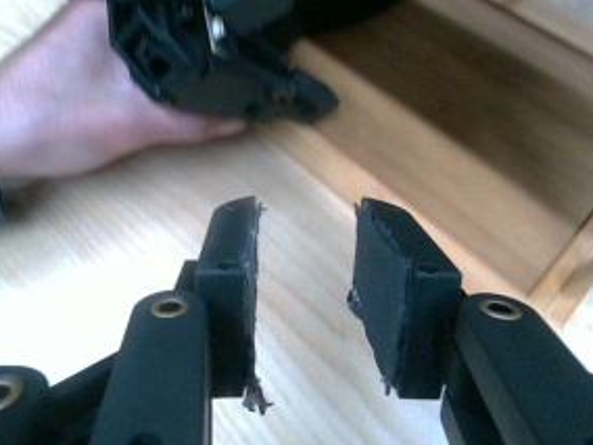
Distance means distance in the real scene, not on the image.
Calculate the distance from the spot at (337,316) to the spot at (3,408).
0.199 m

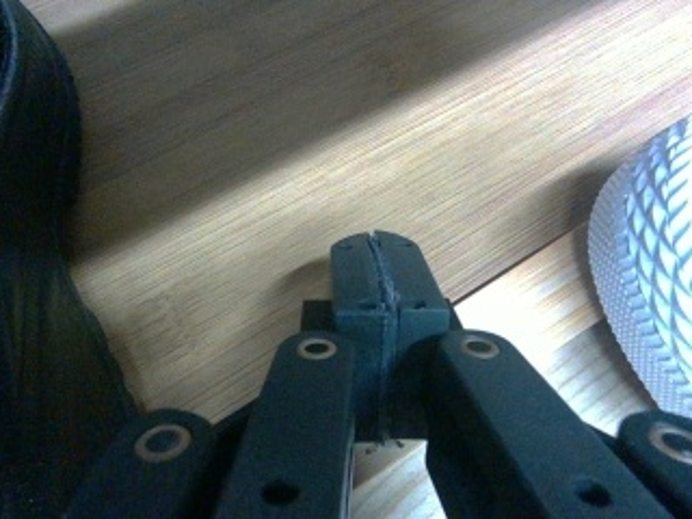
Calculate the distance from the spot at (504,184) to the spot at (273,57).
0.084 m

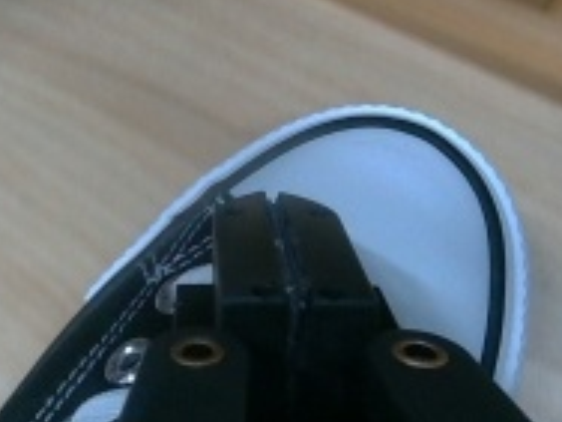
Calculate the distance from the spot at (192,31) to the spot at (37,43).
0.052 m

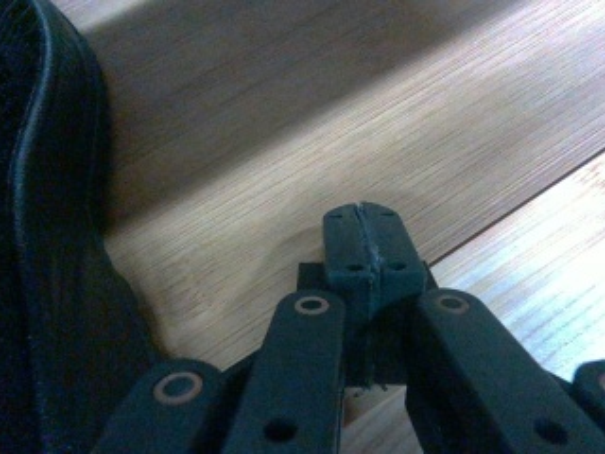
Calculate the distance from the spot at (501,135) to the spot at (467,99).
0.017 m

